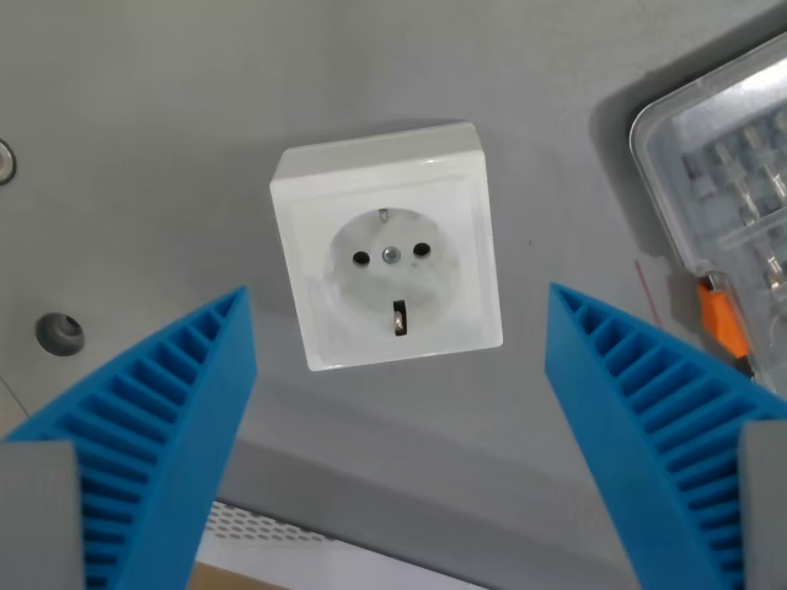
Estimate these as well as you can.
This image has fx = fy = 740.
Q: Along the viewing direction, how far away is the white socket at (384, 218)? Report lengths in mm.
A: I'd estimate 224 mm.
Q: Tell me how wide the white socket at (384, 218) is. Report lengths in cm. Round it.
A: My estimate is 6 cm.
